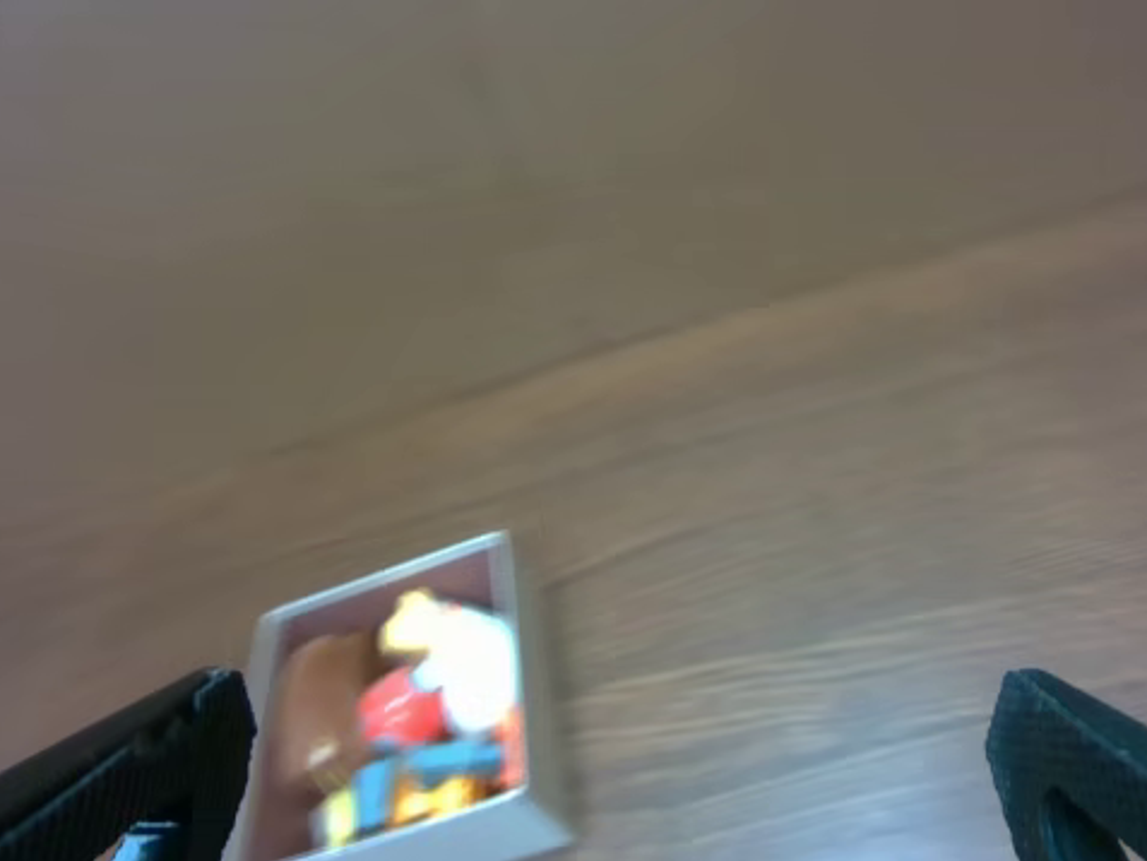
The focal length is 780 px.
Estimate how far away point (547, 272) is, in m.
0.748
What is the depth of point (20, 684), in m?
0.762
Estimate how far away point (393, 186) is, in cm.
67.6
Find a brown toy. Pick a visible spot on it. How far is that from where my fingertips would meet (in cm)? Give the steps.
Where the fingertips would meet: pixel (606, 716), depth ≈ 9.5 cm
Brown toy: pixel (330, 669), depth ≈ 54.5 cm
Forward = object depth - fingertip depth = 54.5 - 9.5 = 45.0 cm
Right of the fingertips ≈ -19.5 cm
Down from the fingertips ≈ 13.3 cm
Straight-line distance = √(forward² + right² + down²) = √(45.0² + (-19.5)² + 13.3²) = 50.8 cm
